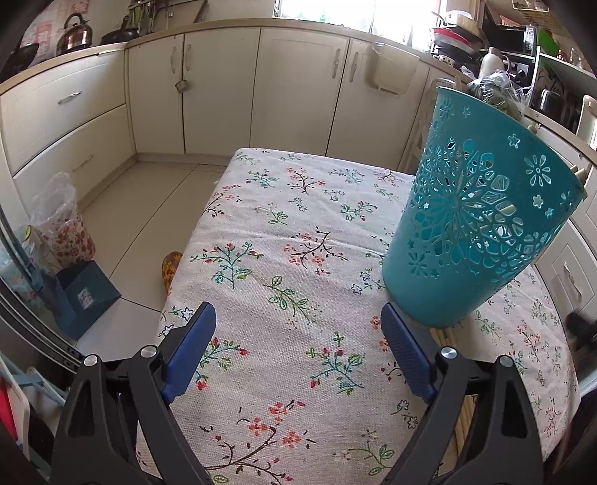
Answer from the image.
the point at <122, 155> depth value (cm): 94.6
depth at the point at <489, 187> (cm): 8.2
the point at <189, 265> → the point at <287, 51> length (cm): 96.1
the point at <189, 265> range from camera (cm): 16.3
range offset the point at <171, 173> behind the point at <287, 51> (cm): 34.3
